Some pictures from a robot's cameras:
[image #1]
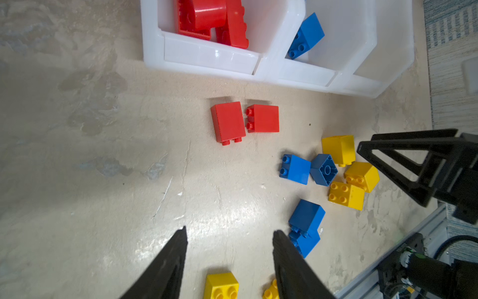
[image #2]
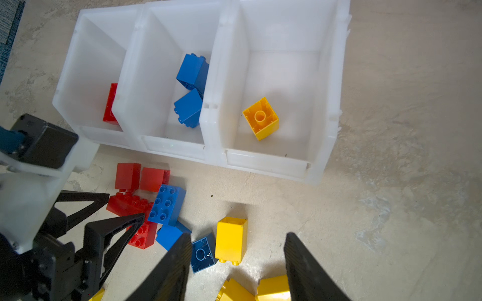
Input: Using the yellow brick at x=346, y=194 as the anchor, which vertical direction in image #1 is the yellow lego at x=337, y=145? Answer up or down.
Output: up
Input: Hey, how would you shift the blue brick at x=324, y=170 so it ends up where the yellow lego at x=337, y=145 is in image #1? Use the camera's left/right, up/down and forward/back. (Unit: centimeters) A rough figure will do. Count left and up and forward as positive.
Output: (-2, 3, 1)
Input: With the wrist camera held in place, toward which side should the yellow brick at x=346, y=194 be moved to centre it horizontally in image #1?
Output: left
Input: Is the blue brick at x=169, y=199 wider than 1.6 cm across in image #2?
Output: Yes.
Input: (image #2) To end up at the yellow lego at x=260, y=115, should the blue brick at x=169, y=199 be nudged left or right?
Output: right
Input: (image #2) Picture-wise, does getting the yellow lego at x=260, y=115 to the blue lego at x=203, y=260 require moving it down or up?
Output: down
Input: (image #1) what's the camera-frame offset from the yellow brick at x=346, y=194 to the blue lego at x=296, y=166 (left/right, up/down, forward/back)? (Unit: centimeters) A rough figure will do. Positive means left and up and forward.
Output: (9, 4, -3)
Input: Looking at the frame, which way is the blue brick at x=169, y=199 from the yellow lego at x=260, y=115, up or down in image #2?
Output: down
